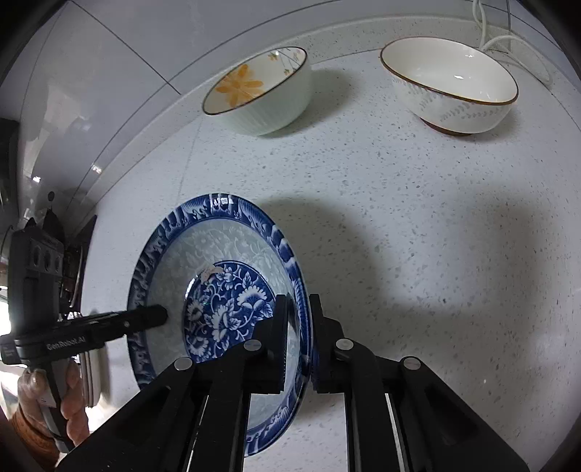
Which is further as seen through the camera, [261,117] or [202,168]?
[202,168]

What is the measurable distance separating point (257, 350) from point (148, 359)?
0.12 meters

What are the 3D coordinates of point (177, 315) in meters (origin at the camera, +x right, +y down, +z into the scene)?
(-0.089, 0.055, 0.153)

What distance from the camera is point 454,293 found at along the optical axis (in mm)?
95

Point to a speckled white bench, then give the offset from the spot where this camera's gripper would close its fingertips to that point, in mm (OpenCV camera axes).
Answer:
(417, 225), offset (73, -48, -13)

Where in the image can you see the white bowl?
(453,86)

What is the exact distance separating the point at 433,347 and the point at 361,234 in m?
0.08

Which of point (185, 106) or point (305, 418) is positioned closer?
point (305, 418)

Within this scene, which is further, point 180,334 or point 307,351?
point 180,334

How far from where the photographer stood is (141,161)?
0.34 meters

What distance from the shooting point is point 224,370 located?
6.2cm

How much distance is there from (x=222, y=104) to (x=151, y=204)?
6.22 inches

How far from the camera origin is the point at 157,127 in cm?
30.9

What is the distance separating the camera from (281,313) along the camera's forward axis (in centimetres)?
9.9

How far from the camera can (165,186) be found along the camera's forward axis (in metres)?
0.25

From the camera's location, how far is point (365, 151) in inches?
5.80

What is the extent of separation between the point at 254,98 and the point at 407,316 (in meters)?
0.18

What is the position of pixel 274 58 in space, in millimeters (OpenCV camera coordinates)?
(-17, -205, 182)

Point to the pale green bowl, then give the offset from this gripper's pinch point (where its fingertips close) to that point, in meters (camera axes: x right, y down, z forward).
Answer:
(264, 94), offset (-0.021, -0.153, 0.015)

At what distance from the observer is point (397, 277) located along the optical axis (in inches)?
4.43
